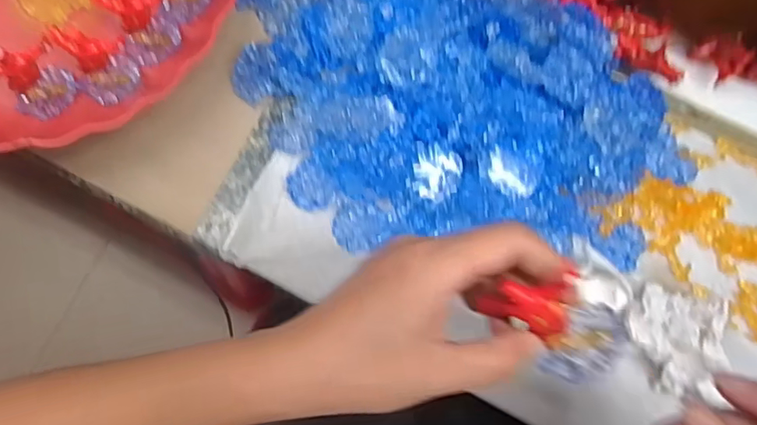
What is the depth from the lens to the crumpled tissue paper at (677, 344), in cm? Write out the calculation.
Opposite edges: (637, 282), (730, 409)
Physical size across the view ≈ 9.2 cm
Size in pixels = sqrt((730 - 637)^2 + (409 - 282)^2) = 157 px
Focal length ≈ 540 px
Distance from the camera = focal length * physical size / size in pixels = 540 * 9.2 / 157 = 31.6 cm
